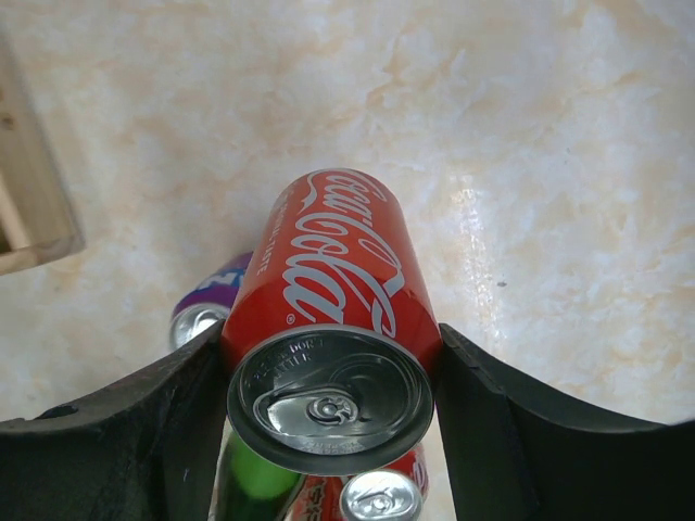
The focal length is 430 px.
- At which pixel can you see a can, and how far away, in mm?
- 330,271, 109 millimetres
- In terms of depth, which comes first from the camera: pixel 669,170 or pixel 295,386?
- Of pixel 669,170 and pixel 295,386, the shallower in depth is pixel 295,386.
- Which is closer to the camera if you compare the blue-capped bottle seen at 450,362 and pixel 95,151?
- There isn't a blue-capped bottle in this view.
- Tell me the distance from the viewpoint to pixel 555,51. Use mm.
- The photo places pixel 555,51 at a depth of 303 millimetres.
